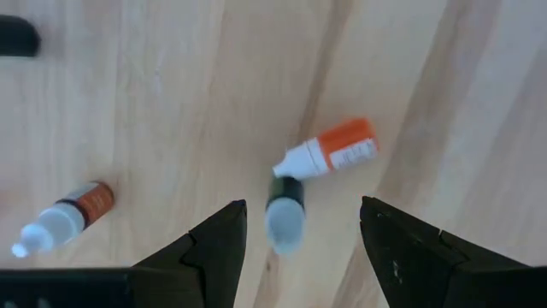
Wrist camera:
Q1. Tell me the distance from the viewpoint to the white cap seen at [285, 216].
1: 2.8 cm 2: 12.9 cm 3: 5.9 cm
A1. 2

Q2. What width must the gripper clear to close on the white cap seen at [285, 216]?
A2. 1.7 cm

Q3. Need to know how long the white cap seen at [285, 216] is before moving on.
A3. 2.5 cm

